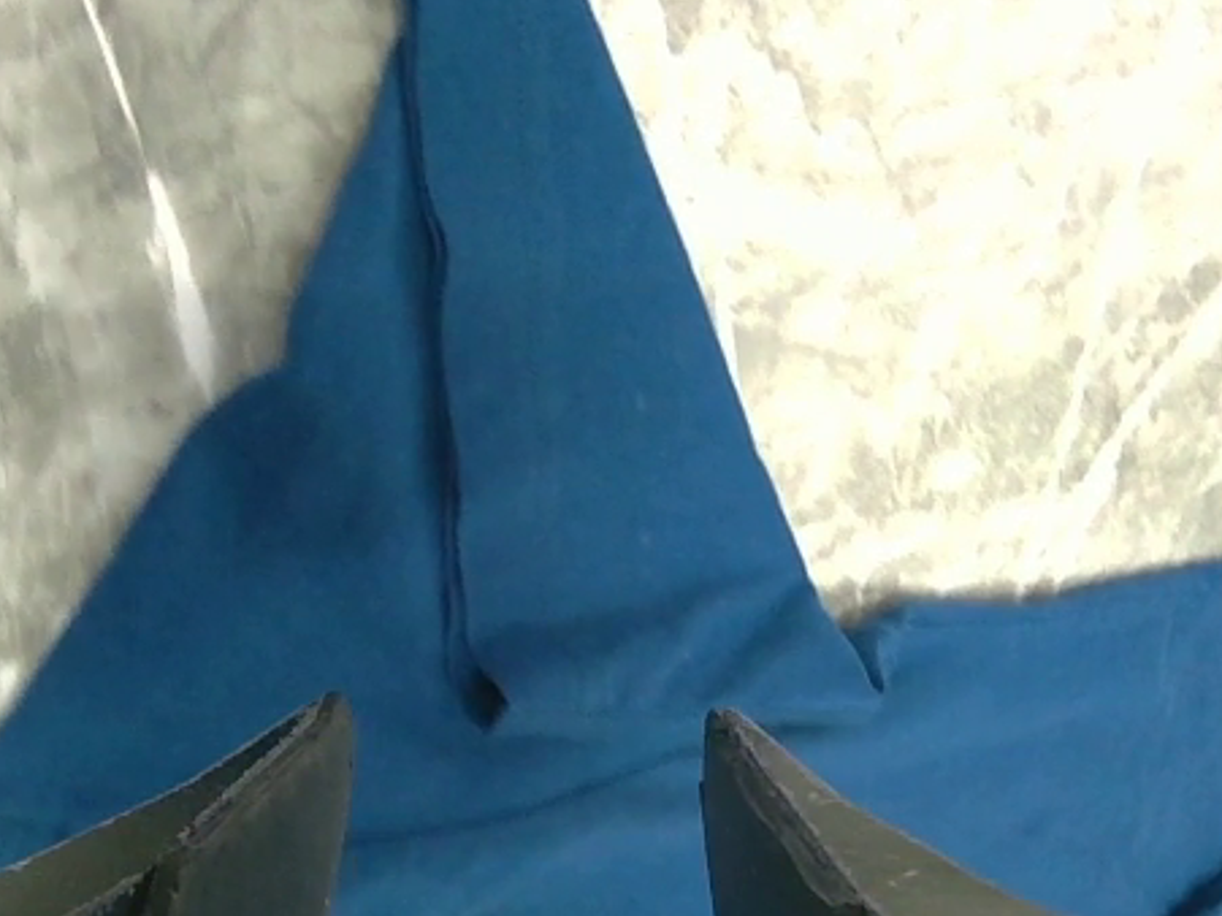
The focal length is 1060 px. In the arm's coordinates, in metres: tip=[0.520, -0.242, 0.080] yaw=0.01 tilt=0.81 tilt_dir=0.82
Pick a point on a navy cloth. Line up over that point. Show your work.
Navy cloth: pixel (494, 521)
Where the gripper would land: (352, 616)
Gap right in the image ≈ 0.028 m
Gap up in the image ≈ 0.015 m
Image right, in the arm's axes = (cos(yaw), sin(yaw)) = (cos(0.01), sin(0.01)) = (1.000, 0.010)
Image up, in the arm's axes = (-sin(yaw), cos(yaw)) = (-0.010, 1.000)
Move = gap right * image right + gap up * image up = 0.028 * (1.000, 0.010) + 0.015 * (-0.010, 1.000) = (0.028, 0.015) m
Goal = tip + move = (0.520, -0.242) + (0.028, 0.015) = (0.548, -0.227) m
Distance to move = sqrt(0.028^2 + 0.015^2) = 0.032 m
Lined up before moving (within 0.02 m)? 0.032 >= 0.02, so no
